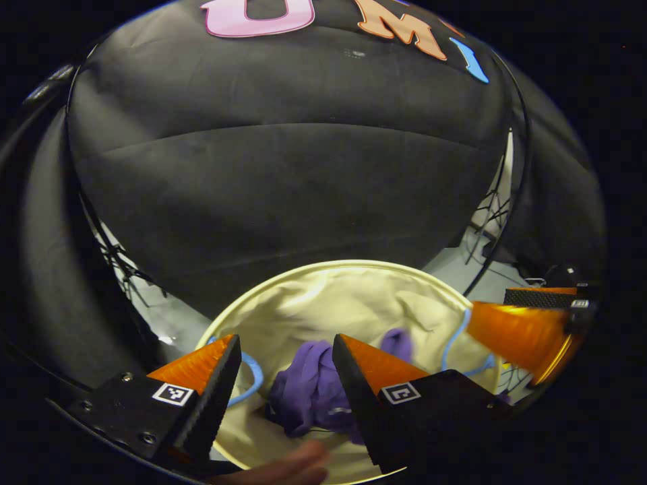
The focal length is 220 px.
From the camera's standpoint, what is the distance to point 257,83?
293 millimetres

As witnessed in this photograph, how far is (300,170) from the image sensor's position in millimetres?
432

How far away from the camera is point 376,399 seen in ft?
0.219

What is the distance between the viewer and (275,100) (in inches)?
12.94

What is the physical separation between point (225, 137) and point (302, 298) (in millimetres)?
363

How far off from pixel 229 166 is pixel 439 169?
21.68 inches

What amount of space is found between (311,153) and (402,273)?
1.043ft

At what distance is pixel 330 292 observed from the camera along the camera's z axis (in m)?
0.313

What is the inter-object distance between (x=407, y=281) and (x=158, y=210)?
0.502 metres

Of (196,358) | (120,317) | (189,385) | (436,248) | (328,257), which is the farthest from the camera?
(436,248)

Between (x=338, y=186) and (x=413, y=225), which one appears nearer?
(x=338, y=186)

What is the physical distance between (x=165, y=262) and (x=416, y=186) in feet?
2.317

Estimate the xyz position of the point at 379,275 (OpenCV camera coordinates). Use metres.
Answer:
(0.085, 0.056, 0.313)

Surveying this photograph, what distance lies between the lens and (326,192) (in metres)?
0.488

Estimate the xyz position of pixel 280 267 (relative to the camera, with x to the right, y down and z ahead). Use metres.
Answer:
(-0.116, 0.079, 0.576)

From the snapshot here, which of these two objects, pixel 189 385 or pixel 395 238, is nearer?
pixel 189 385

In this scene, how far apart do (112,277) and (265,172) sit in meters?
0.481

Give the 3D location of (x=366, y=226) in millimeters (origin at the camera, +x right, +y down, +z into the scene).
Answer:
(116, -48, 569)

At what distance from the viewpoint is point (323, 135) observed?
402 mm

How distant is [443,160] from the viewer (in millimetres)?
511

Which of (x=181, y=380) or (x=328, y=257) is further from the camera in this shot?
(x=328, y=257)

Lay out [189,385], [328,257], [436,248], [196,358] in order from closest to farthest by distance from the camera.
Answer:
1. [189,385]
2. [196,358]
3. [328,257]
4. [436,248]

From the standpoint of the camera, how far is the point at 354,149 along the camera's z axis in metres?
0.439
